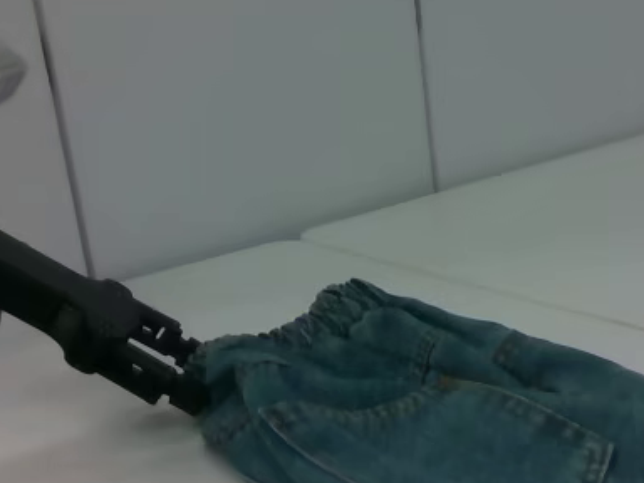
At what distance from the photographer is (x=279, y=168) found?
0.990 metres

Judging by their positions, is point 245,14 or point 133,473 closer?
point 133,473

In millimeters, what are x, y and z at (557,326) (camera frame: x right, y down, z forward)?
(154, 55, 661)

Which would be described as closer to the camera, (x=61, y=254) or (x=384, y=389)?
(x=384, y=389)

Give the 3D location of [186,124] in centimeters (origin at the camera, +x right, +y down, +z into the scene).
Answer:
(-12.4, -10.7, 93.5)

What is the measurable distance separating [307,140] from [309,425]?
0.534 metres

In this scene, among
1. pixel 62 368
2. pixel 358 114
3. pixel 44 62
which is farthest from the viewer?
pixel 358 114

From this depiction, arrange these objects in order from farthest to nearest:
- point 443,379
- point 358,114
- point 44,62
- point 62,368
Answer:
point 358,114 > point 44,62 > point 62,368 > point 443,379

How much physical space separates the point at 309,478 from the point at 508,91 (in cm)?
73.0

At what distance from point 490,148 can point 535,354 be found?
0.609 metres

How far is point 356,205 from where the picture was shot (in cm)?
104.3

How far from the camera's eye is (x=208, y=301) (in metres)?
0.830

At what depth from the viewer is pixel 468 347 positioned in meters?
0.548

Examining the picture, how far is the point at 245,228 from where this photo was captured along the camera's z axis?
0.986m

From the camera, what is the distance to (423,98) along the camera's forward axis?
3.473 ft

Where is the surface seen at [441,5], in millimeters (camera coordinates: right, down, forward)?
(125, -245, 1046)

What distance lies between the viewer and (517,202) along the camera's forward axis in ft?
3.308

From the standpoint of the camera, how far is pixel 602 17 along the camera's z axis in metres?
1.159

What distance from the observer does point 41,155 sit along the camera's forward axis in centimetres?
87.6

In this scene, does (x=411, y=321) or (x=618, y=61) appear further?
(x=618, y=61)

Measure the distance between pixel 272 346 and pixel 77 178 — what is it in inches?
14.71

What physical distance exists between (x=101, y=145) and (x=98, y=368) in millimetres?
373

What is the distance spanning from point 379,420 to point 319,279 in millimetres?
328
